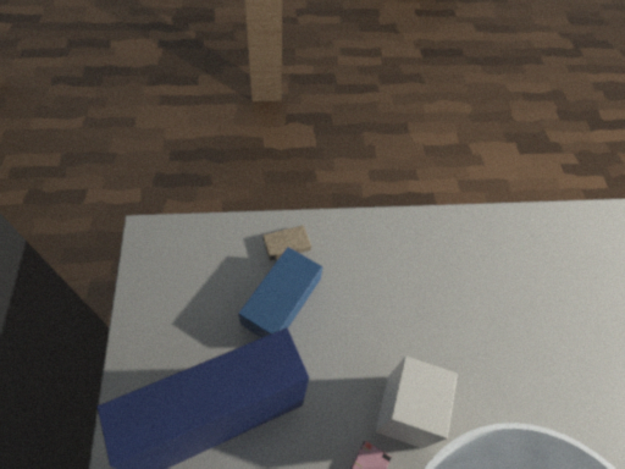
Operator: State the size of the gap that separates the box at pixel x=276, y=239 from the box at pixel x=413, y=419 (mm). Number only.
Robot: 191
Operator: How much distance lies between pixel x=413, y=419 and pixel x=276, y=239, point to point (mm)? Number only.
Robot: 283
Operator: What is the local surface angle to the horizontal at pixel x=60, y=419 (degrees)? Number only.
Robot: 90
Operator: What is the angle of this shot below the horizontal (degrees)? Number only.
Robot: 59
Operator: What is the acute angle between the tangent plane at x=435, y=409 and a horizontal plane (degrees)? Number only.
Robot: 0
